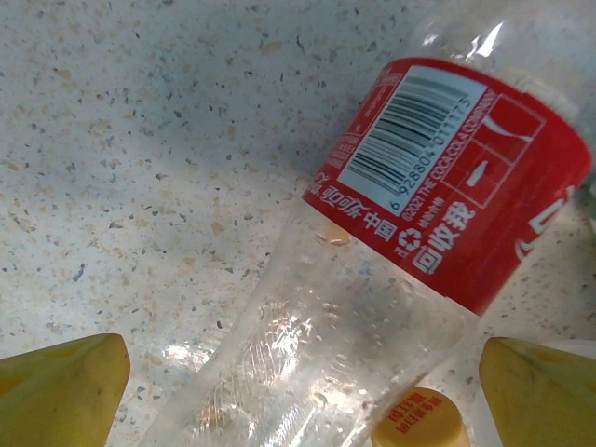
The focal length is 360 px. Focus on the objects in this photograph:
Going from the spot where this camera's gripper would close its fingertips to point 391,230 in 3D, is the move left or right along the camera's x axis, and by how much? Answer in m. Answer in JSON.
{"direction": "right", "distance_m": 0.020}

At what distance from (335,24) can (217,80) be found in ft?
0.154

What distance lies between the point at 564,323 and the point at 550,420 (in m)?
0.104

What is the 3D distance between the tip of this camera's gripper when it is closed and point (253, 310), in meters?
0.052

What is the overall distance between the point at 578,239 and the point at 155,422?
18.9 centimetres

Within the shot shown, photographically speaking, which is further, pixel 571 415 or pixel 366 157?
pixel 366 157

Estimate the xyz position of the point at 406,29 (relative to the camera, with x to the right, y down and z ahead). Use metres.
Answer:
(0.039, -0.070, 0.130)

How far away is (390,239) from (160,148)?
3.69 inches

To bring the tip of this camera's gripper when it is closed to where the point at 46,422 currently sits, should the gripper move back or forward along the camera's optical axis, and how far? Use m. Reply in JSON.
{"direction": "back", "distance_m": 0.027}

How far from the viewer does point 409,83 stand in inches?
3.42

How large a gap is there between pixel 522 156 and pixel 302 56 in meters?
0.085

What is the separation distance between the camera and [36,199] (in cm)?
13.5

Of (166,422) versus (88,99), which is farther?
(166,422)

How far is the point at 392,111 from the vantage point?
87 millimetres

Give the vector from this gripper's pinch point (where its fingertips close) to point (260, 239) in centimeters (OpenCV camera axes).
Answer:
(-1.6, -2.8, 4.7)

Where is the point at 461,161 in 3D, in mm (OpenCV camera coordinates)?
(35, -13, 78)

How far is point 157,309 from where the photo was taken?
0.143 m

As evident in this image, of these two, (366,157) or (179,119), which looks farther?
(179,119)

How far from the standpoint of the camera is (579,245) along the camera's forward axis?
0.476 feet

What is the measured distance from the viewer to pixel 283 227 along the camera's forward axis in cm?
14.0

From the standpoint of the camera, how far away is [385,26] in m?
0.130

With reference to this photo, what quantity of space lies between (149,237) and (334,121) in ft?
0.272

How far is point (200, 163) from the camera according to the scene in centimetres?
13.5

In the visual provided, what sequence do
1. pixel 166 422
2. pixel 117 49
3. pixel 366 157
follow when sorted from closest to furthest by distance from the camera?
pixel 366 157, pixel 117 49, pixel 166 422

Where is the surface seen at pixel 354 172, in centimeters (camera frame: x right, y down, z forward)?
(1.4, -1.2, 8.8)

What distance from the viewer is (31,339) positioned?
14.3 cm

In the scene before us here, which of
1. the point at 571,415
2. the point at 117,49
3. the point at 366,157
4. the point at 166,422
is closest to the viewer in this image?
the point at 571,415
